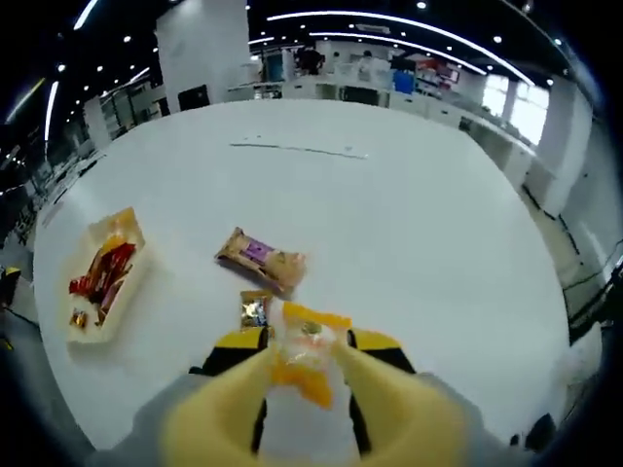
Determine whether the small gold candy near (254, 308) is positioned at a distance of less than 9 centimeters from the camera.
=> no
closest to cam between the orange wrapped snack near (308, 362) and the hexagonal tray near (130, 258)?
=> the orange wrapped snack
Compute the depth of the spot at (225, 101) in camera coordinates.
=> approximately 224.2 centimeters
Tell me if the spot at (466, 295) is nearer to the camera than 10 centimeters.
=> no
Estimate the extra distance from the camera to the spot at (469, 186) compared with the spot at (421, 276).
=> approximately 12.0 centimeters
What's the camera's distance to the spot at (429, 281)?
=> approximately 17.1 centimeters
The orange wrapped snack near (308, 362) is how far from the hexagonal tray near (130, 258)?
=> approximately 23.4 centimeters
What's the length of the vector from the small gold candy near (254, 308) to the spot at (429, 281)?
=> approximately 16.2 centimeters
